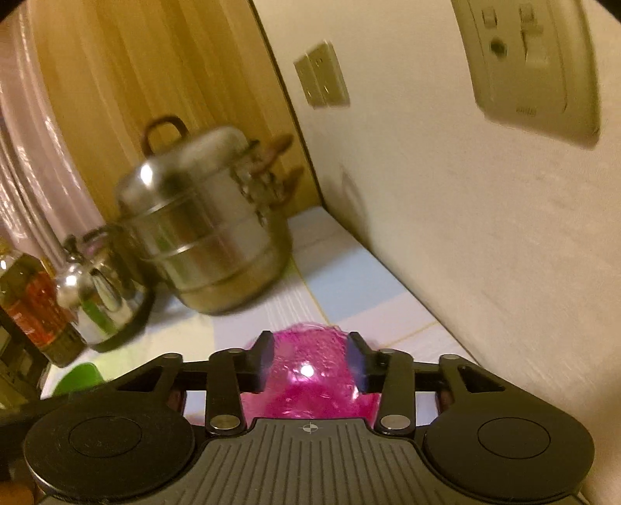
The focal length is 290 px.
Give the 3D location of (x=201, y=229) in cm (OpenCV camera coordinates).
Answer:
(-15.4, -5.5, 39.6)

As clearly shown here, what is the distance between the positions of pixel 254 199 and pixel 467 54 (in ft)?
1.151

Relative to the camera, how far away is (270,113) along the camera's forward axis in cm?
57.8

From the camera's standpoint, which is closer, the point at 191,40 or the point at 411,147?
the point at 411,147

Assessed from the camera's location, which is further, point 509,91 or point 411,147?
point 411,147

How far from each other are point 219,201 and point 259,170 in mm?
72

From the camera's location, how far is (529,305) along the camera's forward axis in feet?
0.565

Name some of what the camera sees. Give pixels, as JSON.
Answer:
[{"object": "pink bowl", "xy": [310, 365]}, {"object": "bottle", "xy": [31, 307]}]

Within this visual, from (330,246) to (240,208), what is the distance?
0.206 metres

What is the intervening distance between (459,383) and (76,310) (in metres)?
0.677

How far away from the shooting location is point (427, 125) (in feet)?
0.684

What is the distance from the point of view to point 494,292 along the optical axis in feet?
0.703

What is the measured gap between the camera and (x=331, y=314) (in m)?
0.415

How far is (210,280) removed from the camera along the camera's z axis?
1.443ft

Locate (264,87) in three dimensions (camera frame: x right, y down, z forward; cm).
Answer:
(-9.7, -39.6, 54.5)

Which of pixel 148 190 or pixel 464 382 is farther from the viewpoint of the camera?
pixel 148 190

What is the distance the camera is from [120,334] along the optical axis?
1.697 feet

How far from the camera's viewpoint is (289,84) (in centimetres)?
51.7
